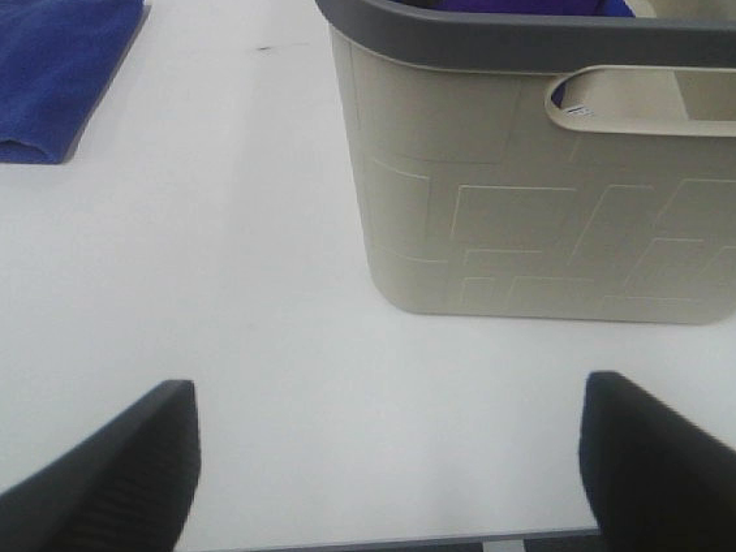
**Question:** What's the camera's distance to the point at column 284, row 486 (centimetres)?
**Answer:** 31.7 cm.

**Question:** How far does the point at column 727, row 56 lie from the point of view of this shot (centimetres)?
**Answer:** The point at column 727, row 56 sits about 18.8 cm away.

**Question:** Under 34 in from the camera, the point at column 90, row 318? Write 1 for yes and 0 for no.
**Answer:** 1

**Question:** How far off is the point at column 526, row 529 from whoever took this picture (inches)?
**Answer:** The camera is 12.1 in from the point at column 526, row 529.

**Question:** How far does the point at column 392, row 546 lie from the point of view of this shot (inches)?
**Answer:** 12.0 in, roughly.

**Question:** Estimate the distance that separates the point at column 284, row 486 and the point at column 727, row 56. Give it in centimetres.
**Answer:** Close to 25.4 cm.

